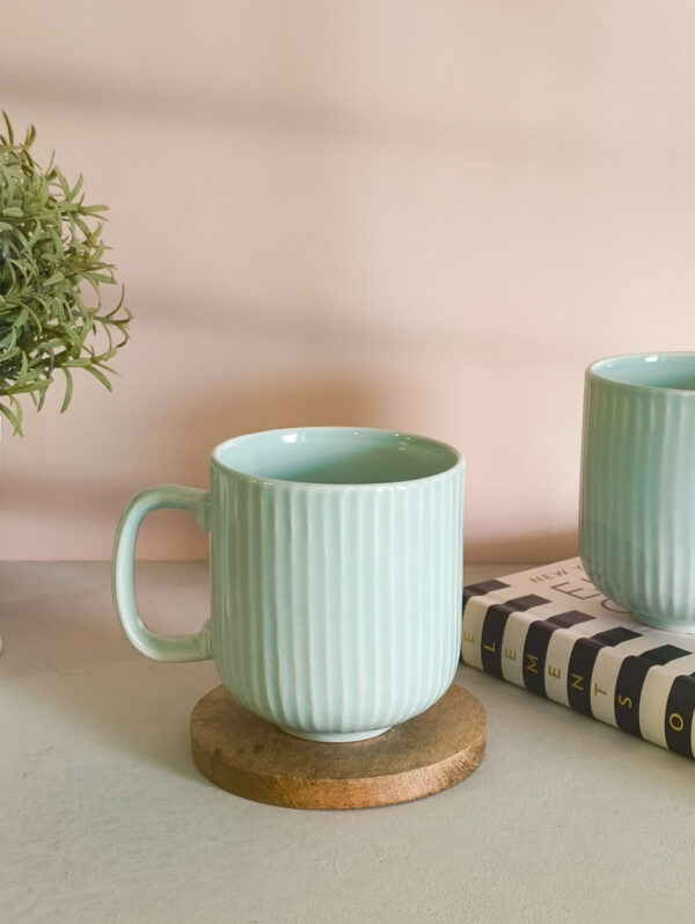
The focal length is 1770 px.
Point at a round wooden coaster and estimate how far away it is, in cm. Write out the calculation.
Pixel: (337, 765)
Endpoints: (194, 756), (483, 751)
Span in the image = √((483 − 194)² + (756 − 751)²) = 289 px
Actual span ≈ 9.8 cm
Distance from the camera = focal length × actual span / span in the image = 1770 × 9.8 / 289 = 60.0 cm
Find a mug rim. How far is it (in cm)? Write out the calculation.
Pixel: (337, 485)
Endpoints: (210, 457), (465, 459)
Span in the image = √((465 − 210)² + (459 − 457)²) = 255 px
Actual span ≈ 8.7 cm
Distance from the camera = focal length × actual span / span in the image = 1770 × 8.7 / 255 = 60.4 cm
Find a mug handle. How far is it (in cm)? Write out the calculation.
Pixel: (127, 582)
Endpoints: (155, 487), (155, 659)
Span in the image = 659 − 487 = 172 px
Actual span ≈ 6.0 cm
Distance from the camera = focal length × actual span / span in the image = 1770 × 6.0 / 172 = 61.7 cm
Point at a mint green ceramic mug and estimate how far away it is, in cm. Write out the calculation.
Pixel: (321, 577)
Endpoints: (133, 497), (456, 633)
Span in the image = √((456 − 133)² + (633 − 497)²) = 350 px
Actual span ≈ 11.6 cm
Distance from the camera = focal length × actual span / span in the image = 1770 × 11.6 / 350 = 58.7 cm
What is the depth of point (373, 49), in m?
0.77
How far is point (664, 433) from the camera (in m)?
0.65
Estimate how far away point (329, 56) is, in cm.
77.2
